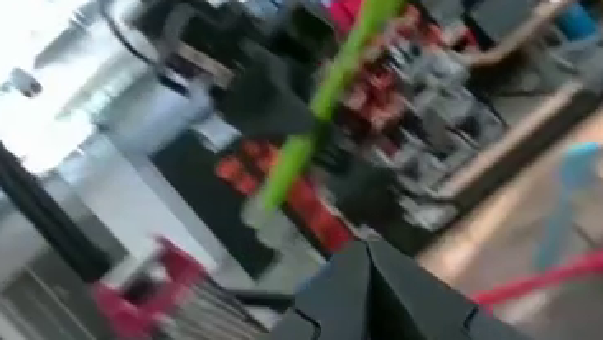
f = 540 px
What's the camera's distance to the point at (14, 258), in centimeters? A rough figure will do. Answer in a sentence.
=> The point at (14, 258) has a depth from the camera of 484 centimeters.
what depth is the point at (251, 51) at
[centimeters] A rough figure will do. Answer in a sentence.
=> The camera is separated from the point at (251, 51) by 38 centimeters.
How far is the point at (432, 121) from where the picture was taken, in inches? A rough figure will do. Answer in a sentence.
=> The estimated depth of the point at (432, 121) from the camera is 98 inches.
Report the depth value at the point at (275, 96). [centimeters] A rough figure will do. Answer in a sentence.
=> The camera is separated from the point at (275, 96) by 37 centimeters.
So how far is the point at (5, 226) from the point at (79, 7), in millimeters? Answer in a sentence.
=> As the crow flies, the point at (5, 226) to the point at (79, 7) is 2088 millimeters.
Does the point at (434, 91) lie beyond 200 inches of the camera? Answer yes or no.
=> No
